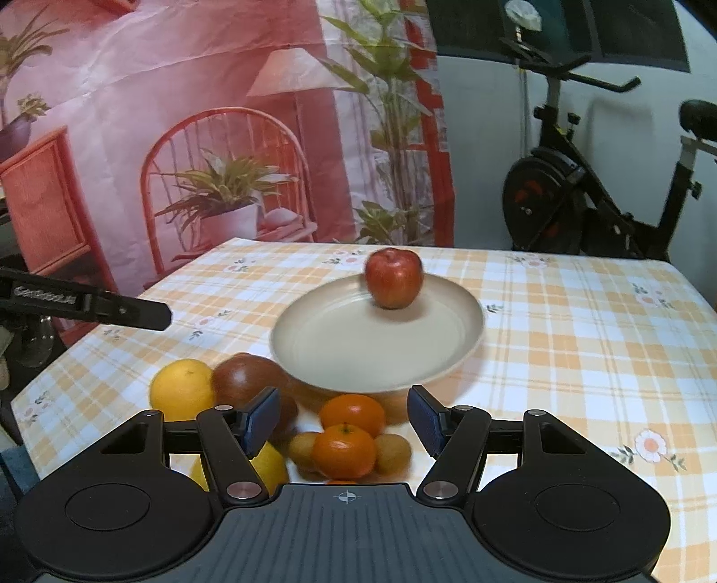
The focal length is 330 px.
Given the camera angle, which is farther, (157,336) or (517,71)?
(517,71)

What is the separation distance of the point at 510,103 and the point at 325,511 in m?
1.77

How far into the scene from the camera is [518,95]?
1.21 metres

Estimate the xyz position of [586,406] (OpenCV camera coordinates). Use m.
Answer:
(0.183, 0.069, 0.196)

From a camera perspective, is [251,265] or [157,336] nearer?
[157,336]

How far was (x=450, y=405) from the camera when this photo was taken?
0.23 m

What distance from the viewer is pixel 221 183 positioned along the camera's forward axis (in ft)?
2.30

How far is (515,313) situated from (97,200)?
80.9cm

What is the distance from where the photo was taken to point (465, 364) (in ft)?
0.88

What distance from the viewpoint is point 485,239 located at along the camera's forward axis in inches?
60.26

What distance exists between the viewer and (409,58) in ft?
2.50

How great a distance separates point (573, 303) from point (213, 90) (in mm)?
793

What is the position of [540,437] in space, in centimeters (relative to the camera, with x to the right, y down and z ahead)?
(5.0, 3.1, 7.0)

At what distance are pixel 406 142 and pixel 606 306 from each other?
0.78 meters

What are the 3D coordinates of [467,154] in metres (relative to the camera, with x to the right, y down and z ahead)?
(0.563, -0.725, 1.327)

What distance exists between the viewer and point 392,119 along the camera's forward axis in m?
0.83

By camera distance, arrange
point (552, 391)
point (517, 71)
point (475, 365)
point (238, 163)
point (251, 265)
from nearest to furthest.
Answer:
point (552, 391)
point (475, 365)
point (251, 265)
point (238, 163)
point (517, 71)

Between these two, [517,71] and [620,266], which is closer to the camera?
[620,266]

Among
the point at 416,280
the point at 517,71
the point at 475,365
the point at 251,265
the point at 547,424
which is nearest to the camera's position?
the point at 547,424

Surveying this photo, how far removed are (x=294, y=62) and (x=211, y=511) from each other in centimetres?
88.7

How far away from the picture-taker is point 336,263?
503 millimetres

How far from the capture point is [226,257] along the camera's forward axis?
620 millimetres

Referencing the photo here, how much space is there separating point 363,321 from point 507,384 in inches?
6.26
